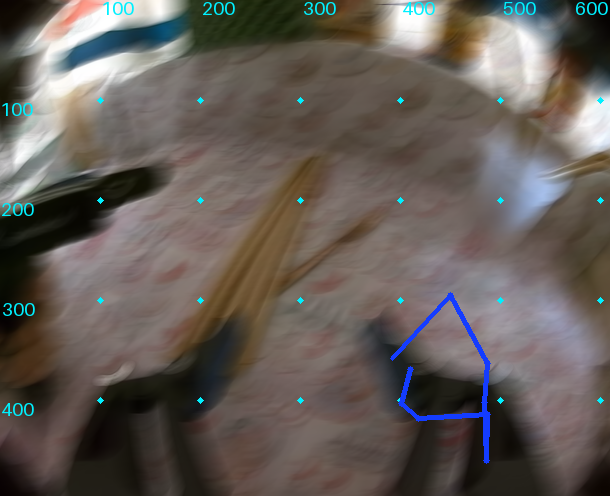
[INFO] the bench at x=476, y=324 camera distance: 13.4 centimetres
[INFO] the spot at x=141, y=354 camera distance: 11.5 centimetres
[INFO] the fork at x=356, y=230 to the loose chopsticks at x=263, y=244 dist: 7.5 centimetres
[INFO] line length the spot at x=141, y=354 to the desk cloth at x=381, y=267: 17.7 centimetres
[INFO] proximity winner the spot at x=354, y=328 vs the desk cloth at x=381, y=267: the spot at x=354, y=328
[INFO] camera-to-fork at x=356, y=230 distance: 18.7 centimetres
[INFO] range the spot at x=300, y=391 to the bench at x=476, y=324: 13.3 centimetres
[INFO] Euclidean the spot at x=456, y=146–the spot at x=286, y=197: 21.9 centimetres
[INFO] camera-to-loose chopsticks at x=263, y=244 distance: 17.3 centimetres
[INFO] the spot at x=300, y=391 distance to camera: 11.1 centimetres
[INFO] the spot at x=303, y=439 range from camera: 9.4 centimetres
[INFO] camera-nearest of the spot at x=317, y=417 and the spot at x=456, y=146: the spot at x=317, y=417
